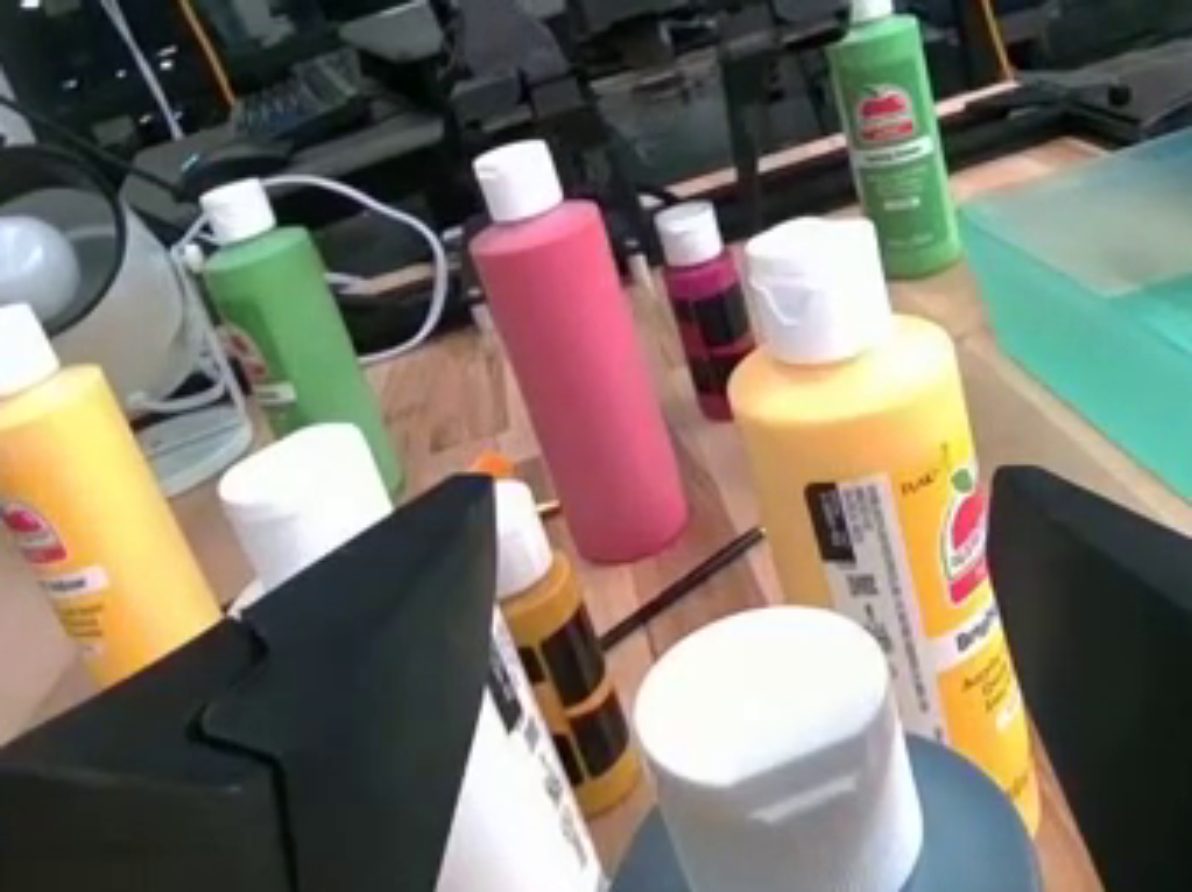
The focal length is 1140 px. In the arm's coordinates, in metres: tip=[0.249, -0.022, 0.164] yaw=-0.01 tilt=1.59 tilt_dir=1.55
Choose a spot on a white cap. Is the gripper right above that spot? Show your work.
White cap: at (767, 729)
Spot straight below the gripper: (843, 769)
Gap right in the image ≈ -0.007 m
Gap up in the image ≈ 0.005 m
Image right, in the arm's axes = (cos(yaw), sin(yaw)) = (cos(-0.01), sin(-0.01)) = (1.000, -0.010)
Image up, in the arm's axes = (-sin(yaw), cos(yaw)) = (0.010, 1.000)
Move = gap right × image right + gap up × image up = -0.007 × (1.000, -0.010) + 0.005 × (0.010, 1.000) = (-0.007, 0.005) m
Goal = tip + move = (0.249, -0.022) + (-0.007, 0.005) = (0.242, -0.017) m
Length of the move = √((-0.007)² + 0.005²) = 0.009 m
Lined up (within 0.02 m)? 0.009 < 0.02, so yes
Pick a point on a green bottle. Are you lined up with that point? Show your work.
Green bottle: at (270, 299)
Spot straight below the gripper: (843, 769)
Gap right in the image ≈ -0.204 m
Gap up in the image ≈ 0.380 m
Image right, in the arm's axes = (cos(yaw), sin(yaw)) = (cos(-0.01), sin(-0.01)) = (1.000, -0.010)
Image up, in the arm's axes = (-sin(yaw), cos(yaw)) = (0.010, 1.000)
Move = gap right × image right + gap up × image up = -0.204 × (1.000, -0.010) + 0.380 × (0.010, 1.000) = (-0.200, 0.382) m
Goal = tip + move = (0.249, -0.022) + (-0.200, 0.382) = (0.049, 0.360) m
Length of the move = √((-0.200)² + 0.382²) = 0.431 m
Lined up (within 0.02 m)? 0.431 ≥ 0.02, so no
